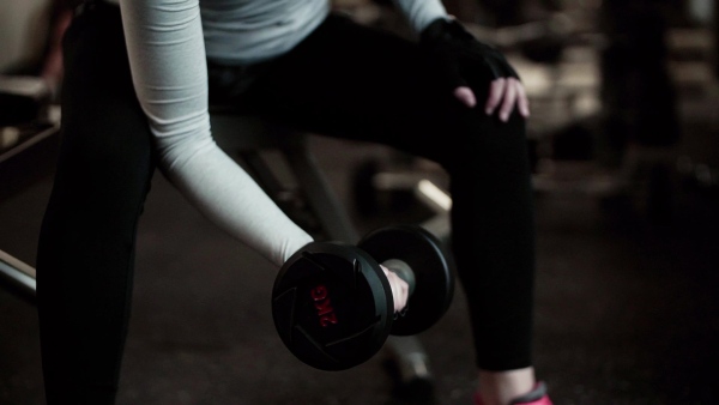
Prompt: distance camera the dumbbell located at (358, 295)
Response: Roughly 1.082 metres.

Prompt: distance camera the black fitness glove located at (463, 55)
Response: Roughly 1.293 metres.

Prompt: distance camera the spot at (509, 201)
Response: Roughly 1.245 metres.

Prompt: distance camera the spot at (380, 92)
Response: Roughly 1.304 metres.

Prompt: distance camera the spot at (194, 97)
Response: Roughly 1.174 metres.

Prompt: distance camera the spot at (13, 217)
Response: Roughly 1.404 metres.

